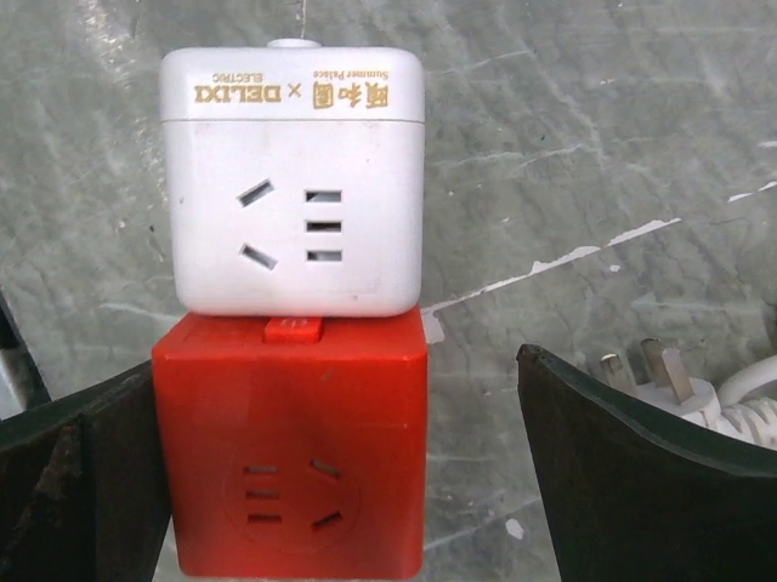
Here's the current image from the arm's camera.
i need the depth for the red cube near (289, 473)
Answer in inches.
roughly 4 in

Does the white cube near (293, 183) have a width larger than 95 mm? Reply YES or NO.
NO

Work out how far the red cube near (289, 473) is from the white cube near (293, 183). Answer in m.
roughly 0.06 m

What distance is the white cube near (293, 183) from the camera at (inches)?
roughly 4 in

